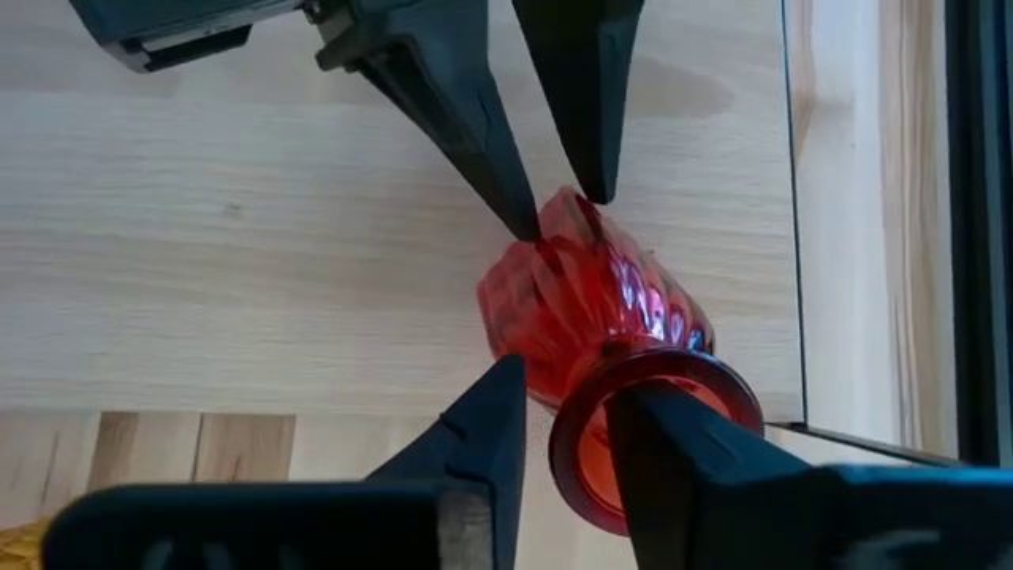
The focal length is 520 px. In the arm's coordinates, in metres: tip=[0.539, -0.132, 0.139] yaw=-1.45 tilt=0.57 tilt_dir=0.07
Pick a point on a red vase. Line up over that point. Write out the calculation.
Red vase: at (589, 309)
Spot straight below the gripper: (563, 374)
Offset right in the picture ~ 0.007 m
Offset up in the picture ~ 0.015 m
Picture right, in the arm's axes = (cos(yaw), sin(yaw)) = (cos(-1.45), sin(-1.45)) = (0.121, -0.993)
Picture up, in the arm's axes = (-sin(yaw), cos(yaw)) = (0.993, 0.121)
Move = offset right * picture right + offset up * picture up = 0.007 * (0.121, -0.993) + 0.015 * (0.993, 0.121) = (0.016, -0.005) m
New position = tip + move = (0.539, -0.132) + (0.016, -0.005) = (0.555, -0.137) m
Length of the move = sqrt(0.016**2 + (-0.005)**2) = 0.017 m
Lined up already (within 0.02 m)? 0.017 < 0.02, so yes
